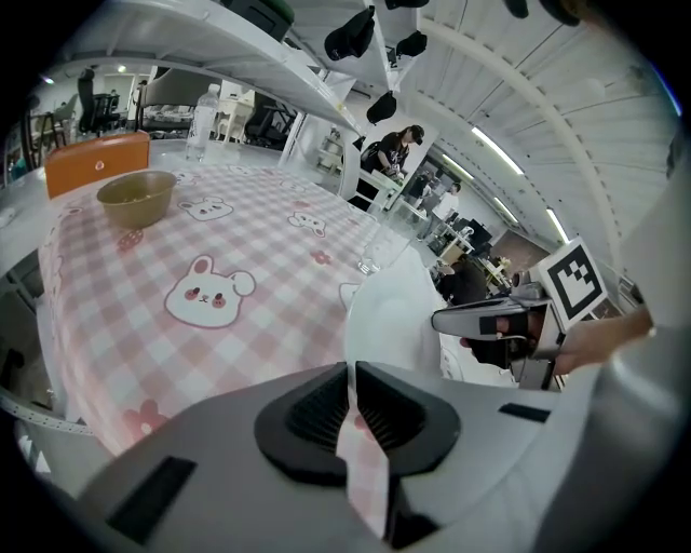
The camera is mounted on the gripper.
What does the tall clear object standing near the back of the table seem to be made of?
It looks like it's made of clear plastic.

Please report the distance between the lens and the plate at (x=400, y=323). I need it in metres. Return JSON.
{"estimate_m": 0.148}

From the camera's point of view, is pixel (x=249, y=344) or pixel (x=449, y=371) farther away? Return JSON.
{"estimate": "pixel (x=449, y=371)"}

How far does pixel (x=302, y=201) lie from the point of view of this shot? I need it in metres. Return JSON.
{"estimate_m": 0.390}

Pixel (x=335, y=318) closer than 0.4m to the lens? Return JSON.
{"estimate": true}

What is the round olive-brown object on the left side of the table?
A bowl

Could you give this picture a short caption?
Grippers at work over a pink checkered tablecloth

